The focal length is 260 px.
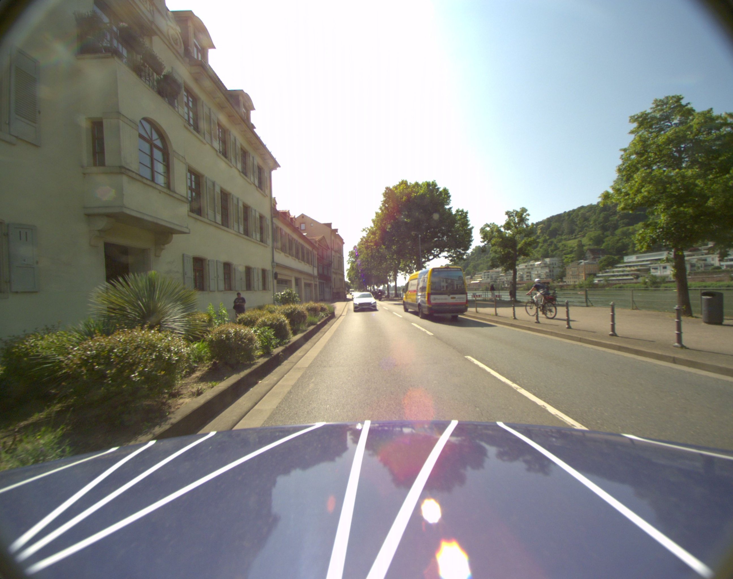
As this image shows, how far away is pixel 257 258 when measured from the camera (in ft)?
54.6

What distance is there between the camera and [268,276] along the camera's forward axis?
59.6 feet

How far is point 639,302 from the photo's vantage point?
1224cm

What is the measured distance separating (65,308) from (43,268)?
1021 millimetres

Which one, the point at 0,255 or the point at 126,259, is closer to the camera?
the point at 0,255

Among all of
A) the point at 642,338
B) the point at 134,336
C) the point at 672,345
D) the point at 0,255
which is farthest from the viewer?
the point at 642,338

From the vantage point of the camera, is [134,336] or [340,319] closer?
[134,336]

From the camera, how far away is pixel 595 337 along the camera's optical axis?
24.1ft

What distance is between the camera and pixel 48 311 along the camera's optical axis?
596 centimetres

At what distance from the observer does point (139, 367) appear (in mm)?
2730

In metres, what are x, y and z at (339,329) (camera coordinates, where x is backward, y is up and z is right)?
(-11.27, -1.64, -1.24)

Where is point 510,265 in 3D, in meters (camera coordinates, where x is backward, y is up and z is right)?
(-21.55, 2.21, 11.89)

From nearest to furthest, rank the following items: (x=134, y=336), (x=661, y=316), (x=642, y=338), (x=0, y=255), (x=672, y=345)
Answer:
(x=134, y=336) < (x=0, y=255) < (x=672, y=345) < (x=642, y=338) < (x=661, y=316)

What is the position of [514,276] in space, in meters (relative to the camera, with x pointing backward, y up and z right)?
(-21.61, 1.34, 12.29)

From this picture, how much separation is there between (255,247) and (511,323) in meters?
14.9

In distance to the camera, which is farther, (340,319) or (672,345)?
(340,319)

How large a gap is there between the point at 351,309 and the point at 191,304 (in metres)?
18.8

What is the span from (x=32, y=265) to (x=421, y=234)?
2587cm

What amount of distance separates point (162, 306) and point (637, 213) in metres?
15.2

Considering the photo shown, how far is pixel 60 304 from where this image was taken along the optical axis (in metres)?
6.21

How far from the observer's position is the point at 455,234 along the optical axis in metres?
31.2

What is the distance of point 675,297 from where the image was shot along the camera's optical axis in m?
9.83

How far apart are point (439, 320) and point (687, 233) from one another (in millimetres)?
9289
